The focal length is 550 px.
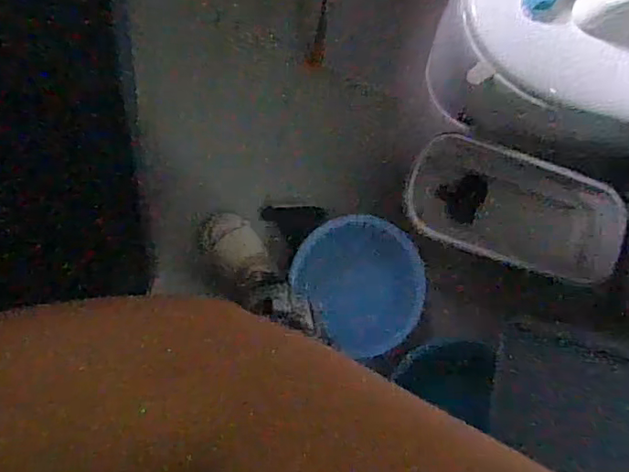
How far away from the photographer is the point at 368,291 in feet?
4.304

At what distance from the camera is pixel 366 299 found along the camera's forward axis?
1.313 m

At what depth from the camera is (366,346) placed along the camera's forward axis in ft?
4.309

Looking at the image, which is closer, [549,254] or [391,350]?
[391,350]

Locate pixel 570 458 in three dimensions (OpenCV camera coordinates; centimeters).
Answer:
(40.5, 34.8, 88.0)

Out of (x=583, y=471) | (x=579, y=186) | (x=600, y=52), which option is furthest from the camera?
(x=579, y=186)

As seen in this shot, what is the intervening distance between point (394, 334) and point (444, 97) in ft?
2.117

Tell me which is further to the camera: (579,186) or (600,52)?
(579,186)

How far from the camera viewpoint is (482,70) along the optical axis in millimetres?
1069

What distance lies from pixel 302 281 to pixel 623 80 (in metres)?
0.822

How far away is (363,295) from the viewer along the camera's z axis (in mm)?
1312

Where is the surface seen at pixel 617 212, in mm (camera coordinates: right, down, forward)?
(752, -58, 1365)

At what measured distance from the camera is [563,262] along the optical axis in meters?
1.454

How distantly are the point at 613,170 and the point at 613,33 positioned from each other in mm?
337

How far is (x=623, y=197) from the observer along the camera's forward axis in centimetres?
137.0

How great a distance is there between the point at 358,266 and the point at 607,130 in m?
0.658

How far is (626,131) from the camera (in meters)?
1.248

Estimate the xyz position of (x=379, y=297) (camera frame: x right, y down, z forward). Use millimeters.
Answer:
(160, 146, 1314)

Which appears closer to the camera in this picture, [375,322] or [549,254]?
[375,322]

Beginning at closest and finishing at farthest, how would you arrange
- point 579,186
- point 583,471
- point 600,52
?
point 583,471, point 600,52, point 579,186

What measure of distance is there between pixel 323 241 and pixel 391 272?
0.178 meters

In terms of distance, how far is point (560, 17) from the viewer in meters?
1.037

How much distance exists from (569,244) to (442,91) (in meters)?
0.517
